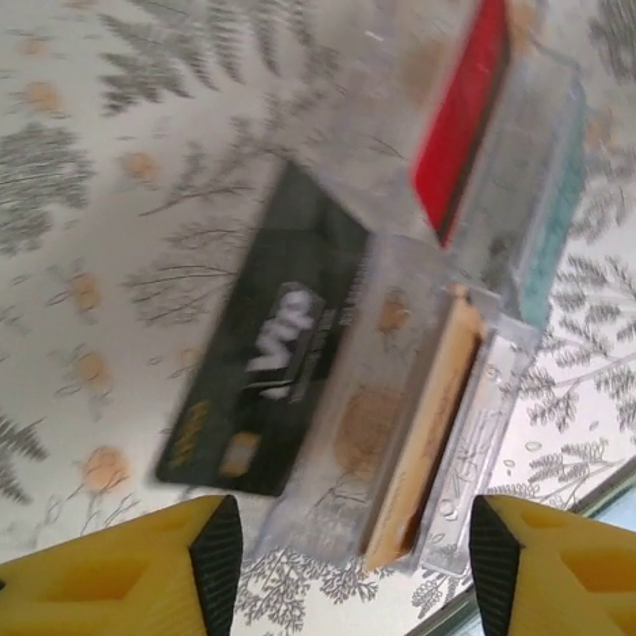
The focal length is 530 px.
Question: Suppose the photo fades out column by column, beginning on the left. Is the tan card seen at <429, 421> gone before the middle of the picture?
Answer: No

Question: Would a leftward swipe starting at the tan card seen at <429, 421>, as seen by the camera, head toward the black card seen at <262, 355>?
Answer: Yes

